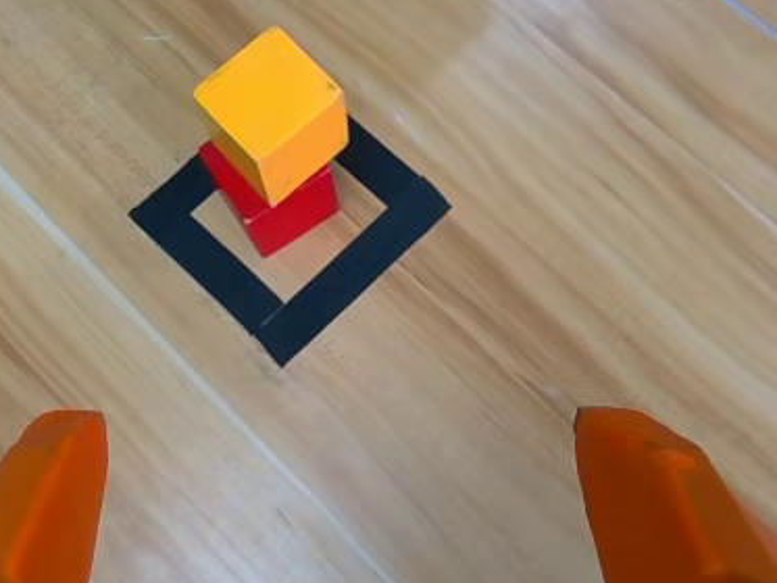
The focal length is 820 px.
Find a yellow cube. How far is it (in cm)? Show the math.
Location: (276, 109)
Edges: (231, 60), (320, 168)
Size in pixels = sqrt((320 - 231)^2 + (168 - 60)^2) = 140 px
Actual size ≈ 4.9 cm
Distance from the camera = focal length * actual size / size in pixels = 820 * 4.9 / 140 = 28.7 cm
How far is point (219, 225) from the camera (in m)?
0.36
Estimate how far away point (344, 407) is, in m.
0.34
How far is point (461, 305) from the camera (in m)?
0.35
